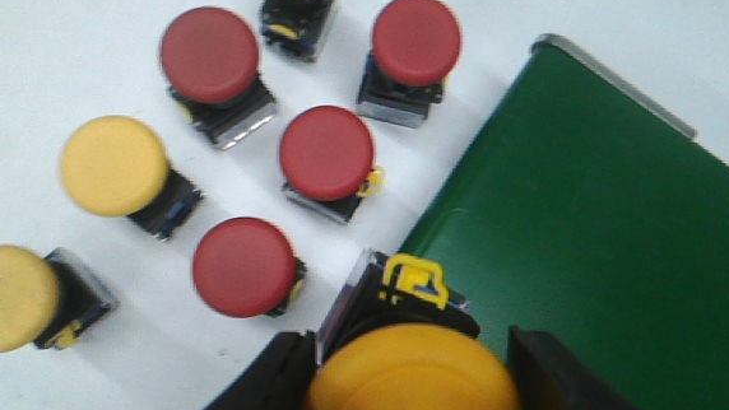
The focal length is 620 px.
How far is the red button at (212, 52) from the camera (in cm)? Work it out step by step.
True span ≈ 3.7 cm
Endpoints: (167, 75), (253, 33)
Apparent span = √((253 - 167)² + (75 - 33)²) = 96 px
Depth = focal length × true span / apparent span = 620 × 3.7 / 96 = 23.9 cm
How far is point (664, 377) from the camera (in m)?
0.262
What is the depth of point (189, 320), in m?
0.303
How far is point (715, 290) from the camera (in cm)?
26.9
